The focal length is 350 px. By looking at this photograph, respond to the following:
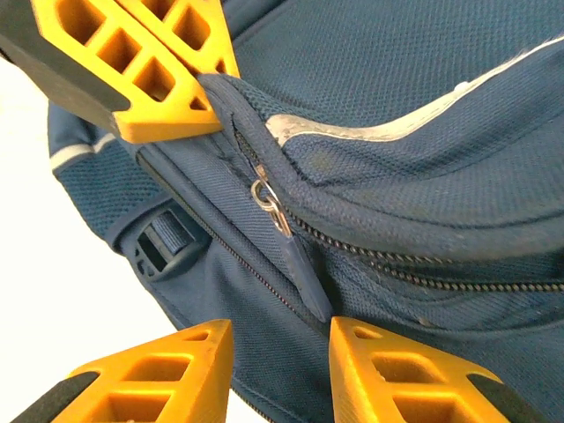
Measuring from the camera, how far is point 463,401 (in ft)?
0.185

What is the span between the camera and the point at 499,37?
10.4cm

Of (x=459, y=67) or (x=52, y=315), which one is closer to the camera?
(x=459, y=67)

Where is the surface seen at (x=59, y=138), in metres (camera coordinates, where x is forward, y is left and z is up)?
(0.214, 0.137, 0.044)

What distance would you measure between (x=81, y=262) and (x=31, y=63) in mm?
177

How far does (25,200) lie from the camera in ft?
0.880

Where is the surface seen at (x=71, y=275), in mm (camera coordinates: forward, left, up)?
(232, 140, -44)

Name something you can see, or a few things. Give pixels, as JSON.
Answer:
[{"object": "metal slider", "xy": [263, 196]}]

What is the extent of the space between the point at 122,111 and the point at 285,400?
0.114 metres

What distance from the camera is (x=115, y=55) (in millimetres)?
101

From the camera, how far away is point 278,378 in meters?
0.132

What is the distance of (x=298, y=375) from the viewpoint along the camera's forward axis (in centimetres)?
13.0

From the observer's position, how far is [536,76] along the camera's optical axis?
8.0cm

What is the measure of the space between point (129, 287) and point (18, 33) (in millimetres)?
167

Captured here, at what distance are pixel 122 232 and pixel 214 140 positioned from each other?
0.291 feet

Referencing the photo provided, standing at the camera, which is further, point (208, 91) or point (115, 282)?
point (115, 282)

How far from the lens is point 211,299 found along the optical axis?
0.513 feet

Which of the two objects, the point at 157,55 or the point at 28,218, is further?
the point at 28,218
